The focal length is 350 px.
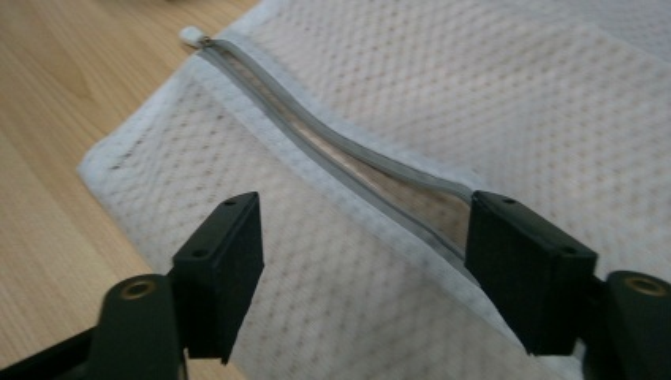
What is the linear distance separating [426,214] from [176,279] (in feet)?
0.316

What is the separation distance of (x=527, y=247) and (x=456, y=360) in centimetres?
5.9

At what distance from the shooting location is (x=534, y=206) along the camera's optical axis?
0.136 metres

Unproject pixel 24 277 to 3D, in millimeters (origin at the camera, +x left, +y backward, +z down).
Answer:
(122, -135, 35)

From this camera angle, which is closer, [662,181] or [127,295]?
[127,295]

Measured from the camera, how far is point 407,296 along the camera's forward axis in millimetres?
120

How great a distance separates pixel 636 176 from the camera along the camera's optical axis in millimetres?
139

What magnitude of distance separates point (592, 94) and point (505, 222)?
0.117 m

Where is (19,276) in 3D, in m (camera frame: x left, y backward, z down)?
(0.125, -0.135, 0.034)

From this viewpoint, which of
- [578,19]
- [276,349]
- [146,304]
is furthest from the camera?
[578,19]

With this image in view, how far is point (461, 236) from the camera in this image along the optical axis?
13.1 cm

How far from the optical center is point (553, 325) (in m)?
0.069

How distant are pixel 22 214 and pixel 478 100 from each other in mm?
205

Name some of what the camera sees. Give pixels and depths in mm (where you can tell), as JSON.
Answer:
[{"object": "flat white mesh laundry bag", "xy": [491, 87]}, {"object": "grey zipper", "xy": [333, 154], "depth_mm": 149}]

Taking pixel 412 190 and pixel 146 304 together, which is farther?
pixel 412 190

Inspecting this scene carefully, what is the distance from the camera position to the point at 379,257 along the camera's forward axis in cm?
12.7

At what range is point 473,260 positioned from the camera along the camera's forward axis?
9.5 centimetres

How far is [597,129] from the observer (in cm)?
14.7
